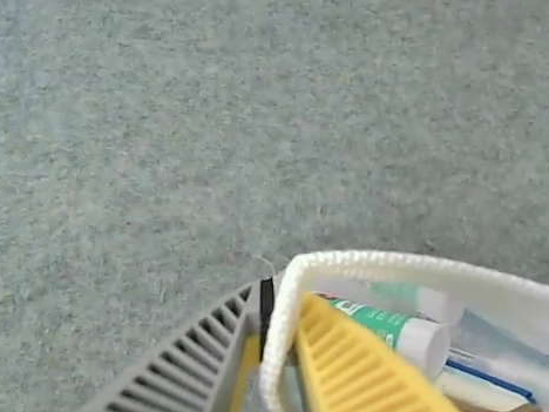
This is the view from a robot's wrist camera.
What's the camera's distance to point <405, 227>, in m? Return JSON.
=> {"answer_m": 0.410}
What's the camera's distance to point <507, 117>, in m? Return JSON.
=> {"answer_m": 0.486}
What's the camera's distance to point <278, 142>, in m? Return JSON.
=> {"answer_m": 0.441}
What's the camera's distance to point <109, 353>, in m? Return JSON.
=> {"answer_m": 0.336}
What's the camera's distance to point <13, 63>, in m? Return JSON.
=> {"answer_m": 0.453}
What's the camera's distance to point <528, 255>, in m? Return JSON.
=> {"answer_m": 0.409}
